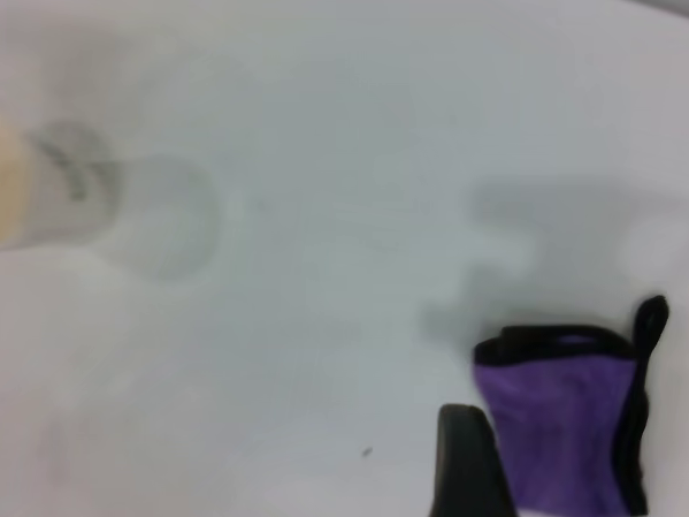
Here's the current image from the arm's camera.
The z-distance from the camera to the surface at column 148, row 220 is 50.6 cm.
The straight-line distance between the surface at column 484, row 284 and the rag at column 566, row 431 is 10.5 cm.
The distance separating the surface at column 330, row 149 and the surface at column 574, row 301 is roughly 19.0 cm.
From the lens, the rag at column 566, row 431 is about 44.8 cm away.
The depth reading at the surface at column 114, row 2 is 51.2 cm.
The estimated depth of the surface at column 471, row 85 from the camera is 46.8 cm.
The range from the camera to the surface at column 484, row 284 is 46.5 cm.
